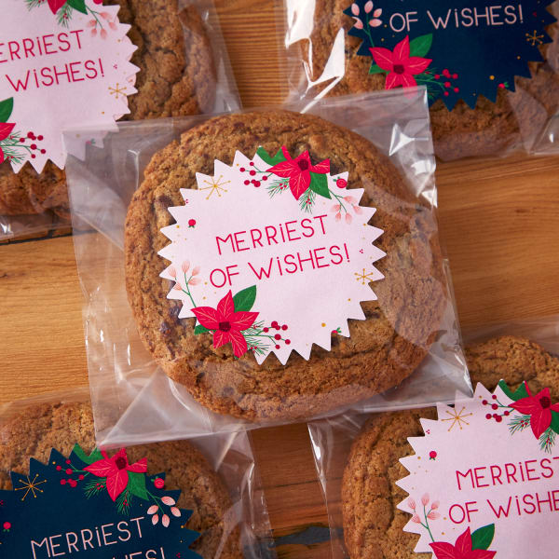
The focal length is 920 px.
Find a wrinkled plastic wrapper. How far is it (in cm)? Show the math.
Pixel: (114, 314)
Edges: (86, 320), (435, 211)
Size in the image = √((435 - 86)² + (320 - 211)²) = 366 px
Actual size ≈ 12.9 cm
Depth = focal length · actual size / size in the image = 920 · 12.9 / 366 = 32.4 cm
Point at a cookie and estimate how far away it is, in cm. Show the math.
Pixel: (368, 337)
Edges: (136, 195), (427, 351)
Size in the image = √((427 - 136)² + (351 - 195)²) = 330 px
Actual size ≈ 11.2 cm
Depth = focal length · actual size / size in the image = 920 · 11.2 / 330 = 31.2 cm
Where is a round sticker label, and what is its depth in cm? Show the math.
Pixel: (271, 254)
Edges: (163, 256), (381, 251)
Size in the image = √((381 - 163)² + (256 - 251)²) = 218 px
Actual size ≈ 7.3 cm
Depth = focal length · actual size / size in the image = 920 · 7.3 / 218 = 30.8 cm
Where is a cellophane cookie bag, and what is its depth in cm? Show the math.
Pixel: (265, 267)
Edges: (86, 298), (435, 237)
Size in the image = √((435 - 86)² + (298 - 237)²) = 354 px
Actual size ≈ 12.0 cm
Depth = focal length · actual size / size in the image = 920 · 12.0 / 354 = 31.2 cm
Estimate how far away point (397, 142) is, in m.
0.33
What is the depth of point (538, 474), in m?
0.32
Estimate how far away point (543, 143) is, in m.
0.34
